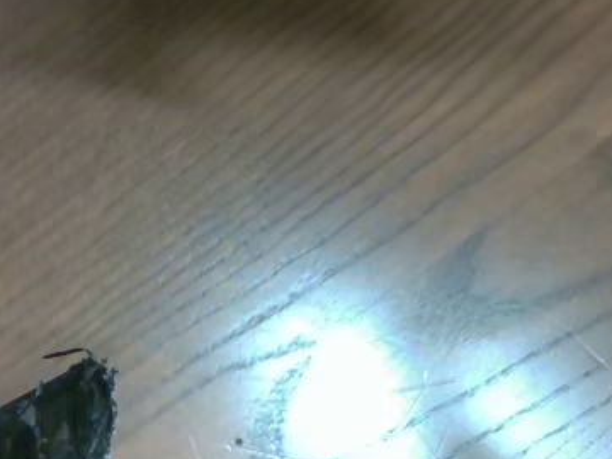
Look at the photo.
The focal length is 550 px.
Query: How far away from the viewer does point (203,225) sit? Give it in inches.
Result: Around 7.6 inches.
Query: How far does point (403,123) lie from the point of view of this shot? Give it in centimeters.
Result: Close to 18.3 centimeters.
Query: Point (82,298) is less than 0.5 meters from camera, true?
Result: Yes.
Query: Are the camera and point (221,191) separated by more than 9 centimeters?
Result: Yes.
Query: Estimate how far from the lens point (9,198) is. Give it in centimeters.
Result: About 19.2 centimeters.
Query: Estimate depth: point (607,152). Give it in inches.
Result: It's about 7.3 inches away.
